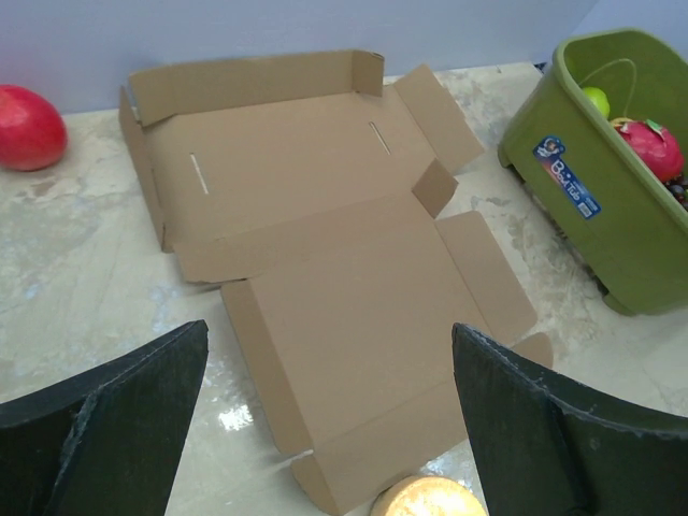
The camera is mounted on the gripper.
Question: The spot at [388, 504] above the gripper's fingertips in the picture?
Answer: Nope.

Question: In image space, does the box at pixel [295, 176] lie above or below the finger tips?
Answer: The box at pixel [295, 176] appears above the finger tips in the image.

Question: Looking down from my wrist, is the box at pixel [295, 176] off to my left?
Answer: yep

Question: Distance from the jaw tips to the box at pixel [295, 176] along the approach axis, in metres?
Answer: 0.348 m more.

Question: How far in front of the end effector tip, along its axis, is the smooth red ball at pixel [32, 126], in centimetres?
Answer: Looks like 27.9 cm.

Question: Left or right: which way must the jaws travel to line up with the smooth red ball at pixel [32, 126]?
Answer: Looks like left.

